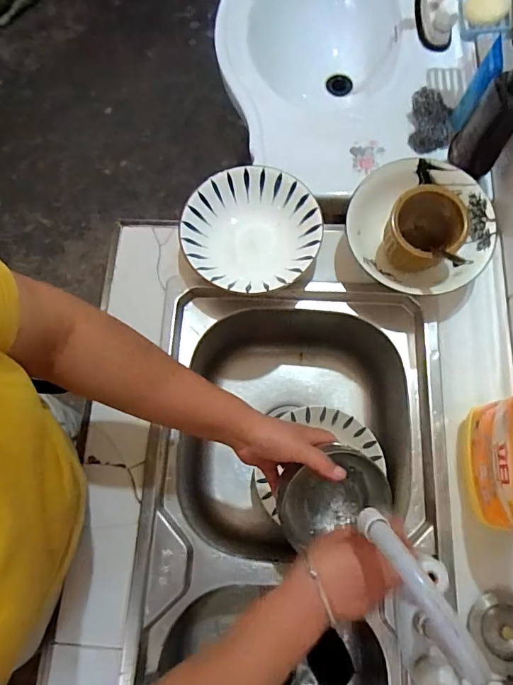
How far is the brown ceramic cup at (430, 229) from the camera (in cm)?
61.1
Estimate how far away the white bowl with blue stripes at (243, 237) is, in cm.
67.2
